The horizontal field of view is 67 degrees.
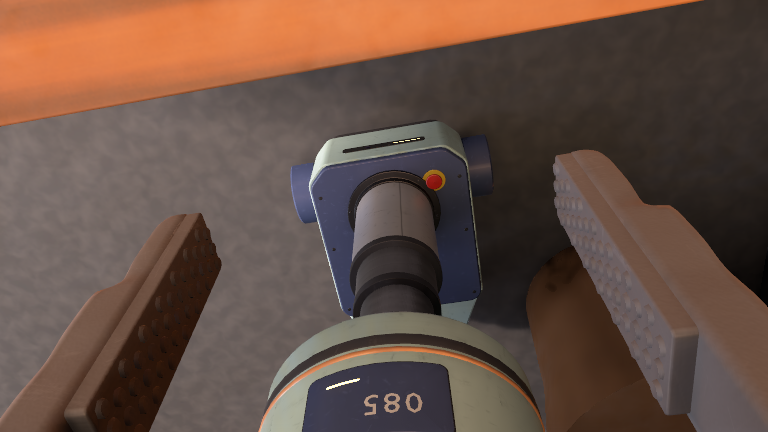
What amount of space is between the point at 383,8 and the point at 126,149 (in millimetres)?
1265

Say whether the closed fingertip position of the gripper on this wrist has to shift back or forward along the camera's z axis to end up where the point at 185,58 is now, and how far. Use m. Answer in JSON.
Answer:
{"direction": "forward", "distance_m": 0.201}

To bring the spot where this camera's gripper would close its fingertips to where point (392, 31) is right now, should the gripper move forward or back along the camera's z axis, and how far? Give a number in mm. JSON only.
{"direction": "forward", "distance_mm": 193}

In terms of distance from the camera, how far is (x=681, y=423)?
1078 millimetres

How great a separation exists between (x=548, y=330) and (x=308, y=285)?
2.138 feet

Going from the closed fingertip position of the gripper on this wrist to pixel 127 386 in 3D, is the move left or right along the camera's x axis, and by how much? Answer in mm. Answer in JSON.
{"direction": "left", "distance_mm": 41}

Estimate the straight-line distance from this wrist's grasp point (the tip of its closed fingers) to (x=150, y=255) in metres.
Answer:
0.050

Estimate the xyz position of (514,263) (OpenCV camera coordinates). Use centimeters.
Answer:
(35.6, 13.0, 157.6)

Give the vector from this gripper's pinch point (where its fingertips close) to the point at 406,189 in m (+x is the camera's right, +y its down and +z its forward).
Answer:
(0.046, -0.052, 1.016)

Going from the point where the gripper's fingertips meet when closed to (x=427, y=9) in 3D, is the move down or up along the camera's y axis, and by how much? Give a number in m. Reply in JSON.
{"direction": "up", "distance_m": 0.115}

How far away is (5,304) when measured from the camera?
1.648 metres

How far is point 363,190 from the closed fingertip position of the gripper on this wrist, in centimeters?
106.1

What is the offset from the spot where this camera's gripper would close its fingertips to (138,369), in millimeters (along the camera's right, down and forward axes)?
(-40, 27, -37)

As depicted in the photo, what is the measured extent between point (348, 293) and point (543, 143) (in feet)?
1.951

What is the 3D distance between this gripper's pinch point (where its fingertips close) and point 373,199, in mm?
997

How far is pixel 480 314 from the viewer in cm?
166.1

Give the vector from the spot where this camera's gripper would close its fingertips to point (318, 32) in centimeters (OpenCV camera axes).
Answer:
(-3.6, -10.4, 19.3)

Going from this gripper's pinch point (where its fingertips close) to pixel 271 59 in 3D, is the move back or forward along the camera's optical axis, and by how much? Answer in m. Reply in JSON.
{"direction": "forward", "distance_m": 0.201}

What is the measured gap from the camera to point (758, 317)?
0.242ft

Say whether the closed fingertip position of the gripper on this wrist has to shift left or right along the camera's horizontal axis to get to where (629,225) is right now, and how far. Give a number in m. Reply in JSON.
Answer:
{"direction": "right", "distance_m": 0.042}
